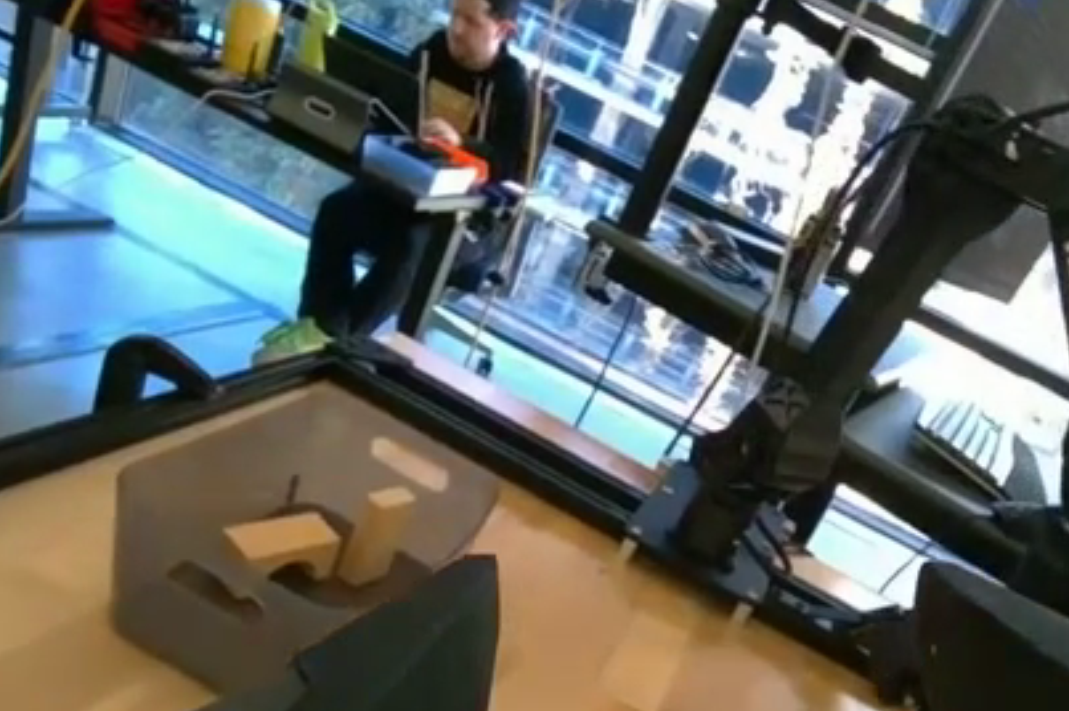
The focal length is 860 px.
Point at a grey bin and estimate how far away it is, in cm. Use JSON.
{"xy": [301, 460], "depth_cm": 56.6}
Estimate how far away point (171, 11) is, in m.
2.067
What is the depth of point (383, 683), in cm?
7.1
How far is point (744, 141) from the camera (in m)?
3.239
